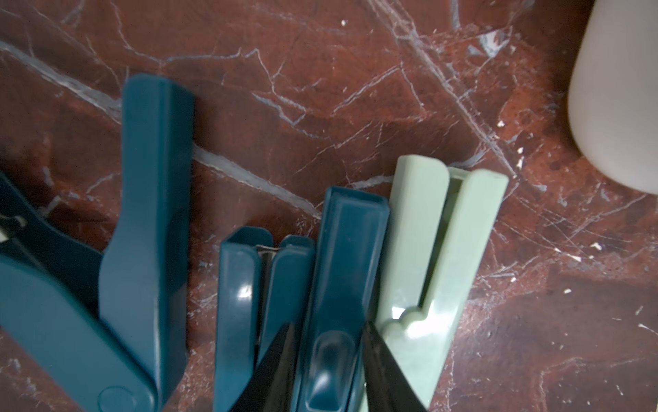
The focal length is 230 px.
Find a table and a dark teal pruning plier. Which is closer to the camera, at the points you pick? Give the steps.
Table: pixel (320, 107), depth ≈ 10.5 cm
Dark teal pruning plier: pixel (351, 249), depth ≈ 8.3 cm
Depths: 8.3 < 10.5
Answer: dark teal pruning plier
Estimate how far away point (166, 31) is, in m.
0.099
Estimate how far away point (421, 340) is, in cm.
9.6
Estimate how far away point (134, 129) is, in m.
0.086
